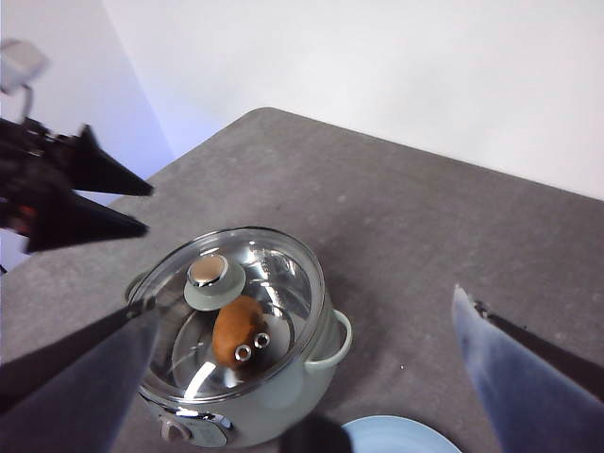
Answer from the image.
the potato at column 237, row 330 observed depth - 50.0 cm.
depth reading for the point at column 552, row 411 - 8.9 cm.
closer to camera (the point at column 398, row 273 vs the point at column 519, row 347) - The point at column 519, row 347.
